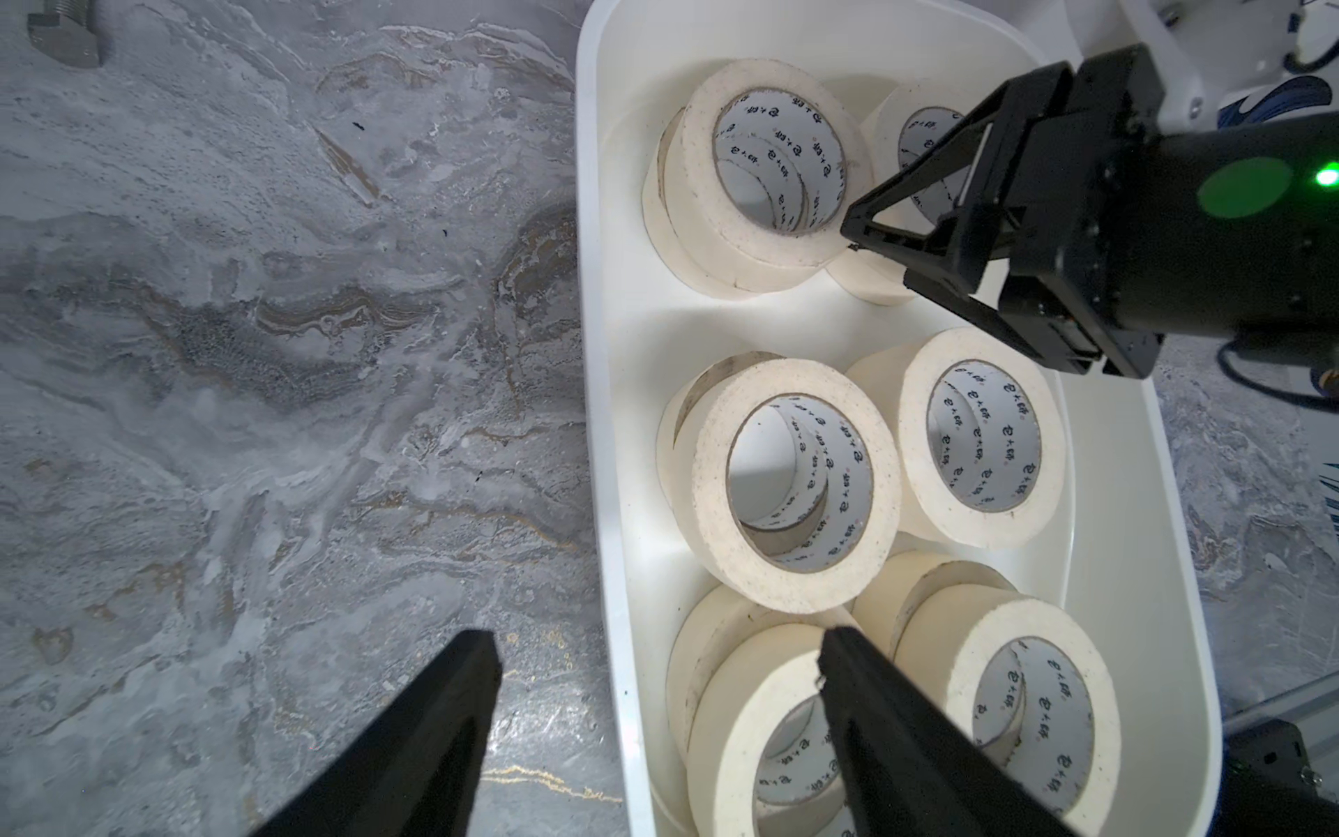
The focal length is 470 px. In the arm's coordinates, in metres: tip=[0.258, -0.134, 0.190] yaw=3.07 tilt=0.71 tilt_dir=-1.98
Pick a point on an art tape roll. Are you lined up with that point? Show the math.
Art tape roll: pixel (959, 393)
Going straight down, the gripper lands at: (574, 551)
Gap right in the picture ≈ 0.238 m
Gap up in the picture ≈ 0.087 m
Picture right, in the arm's axes = (cos(yaw), sin(yaw)) = (cos(3.07), sin(3.07)) = (-0.997, 0.072)
Picture up, in the arm's axes = (-sin(yaw), cos(yaw)) = (-0.072, -0.997)
Move = gap right · picture right + gap up · picture up = 0.238 · (-0.997, 0.072) + 0.087 · (-0.072, -0.997) = (-0.244, -0.070) m
New position = tip + move = (0.258, -0.134) + (-0.244, -0.070) = (0.014, -0.204) m
Distance to move = √((-0.244)² + (-0.070)²) = 0.254 m
Lined up (within 0.02 m)? 0.254 ≥ 0.02, so no
